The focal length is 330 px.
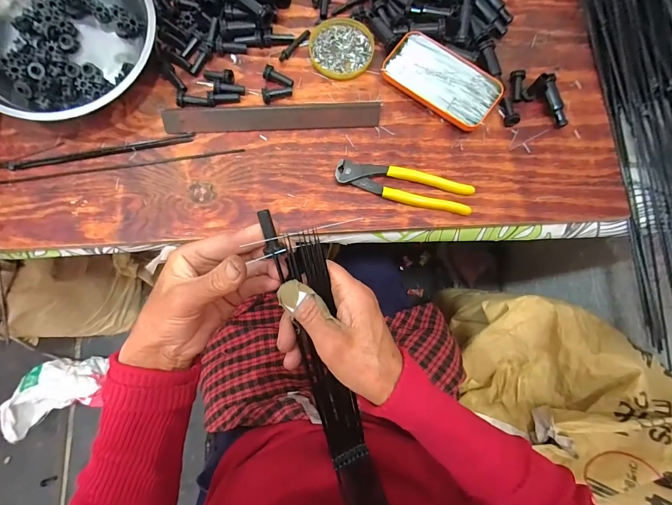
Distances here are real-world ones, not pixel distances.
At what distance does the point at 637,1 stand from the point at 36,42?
2.585ft

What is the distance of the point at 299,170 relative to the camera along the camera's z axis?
0.406 meters

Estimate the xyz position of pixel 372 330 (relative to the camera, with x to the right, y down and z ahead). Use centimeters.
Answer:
(2.8, 5.9, 24.8)

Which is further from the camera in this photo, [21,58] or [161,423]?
[21,58]

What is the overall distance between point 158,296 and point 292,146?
0.243 meters

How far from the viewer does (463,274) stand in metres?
1.110

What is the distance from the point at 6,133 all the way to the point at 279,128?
0.341 metres

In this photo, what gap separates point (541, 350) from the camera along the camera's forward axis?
607 millimetres

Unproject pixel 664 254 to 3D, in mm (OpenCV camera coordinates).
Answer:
(418, 3, 415)

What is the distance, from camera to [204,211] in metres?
0.396

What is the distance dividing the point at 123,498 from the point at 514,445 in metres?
0.324

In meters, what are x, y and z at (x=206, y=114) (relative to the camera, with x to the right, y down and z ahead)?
(-0.161, -0.171, 0.405)

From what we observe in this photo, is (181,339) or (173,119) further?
(173,119)

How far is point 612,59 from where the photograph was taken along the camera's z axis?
444 mm

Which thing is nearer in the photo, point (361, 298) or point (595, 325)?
point (361, 298)

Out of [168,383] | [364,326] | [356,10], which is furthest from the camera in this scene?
[356,10]

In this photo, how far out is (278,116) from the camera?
410 millimetres

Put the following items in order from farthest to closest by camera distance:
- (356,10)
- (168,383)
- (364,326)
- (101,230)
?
(356,10) > (101,230) > (168,383) > (364,326)

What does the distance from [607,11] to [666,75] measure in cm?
12.0

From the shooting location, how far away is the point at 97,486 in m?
0.271

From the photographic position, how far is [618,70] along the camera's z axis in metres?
0.440

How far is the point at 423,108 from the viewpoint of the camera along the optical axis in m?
0.426

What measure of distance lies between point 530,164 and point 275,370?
452 mm
